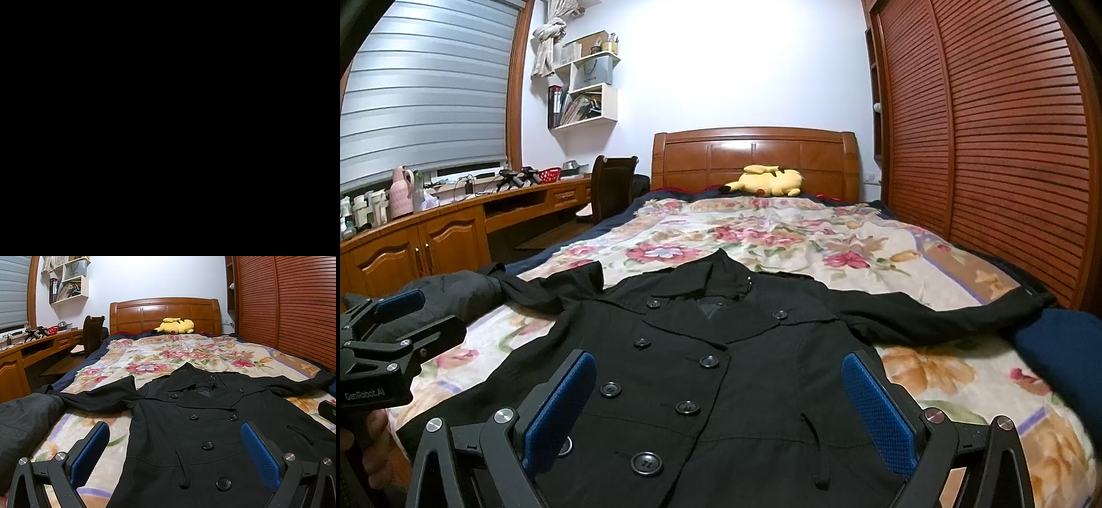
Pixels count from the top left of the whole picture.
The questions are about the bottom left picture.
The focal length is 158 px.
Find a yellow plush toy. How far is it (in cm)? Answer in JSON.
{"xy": [176, 326], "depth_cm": 161.7}
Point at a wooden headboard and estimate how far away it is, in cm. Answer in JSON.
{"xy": [166, 313], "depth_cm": 174.3}
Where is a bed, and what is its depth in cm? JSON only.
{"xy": [138, 364], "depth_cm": 80.8}
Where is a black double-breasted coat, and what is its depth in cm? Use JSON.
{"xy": [194, 437], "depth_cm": 29.3}
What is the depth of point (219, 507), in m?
0.148
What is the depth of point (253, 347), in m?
0.926
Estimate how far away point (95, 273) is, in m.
1.501
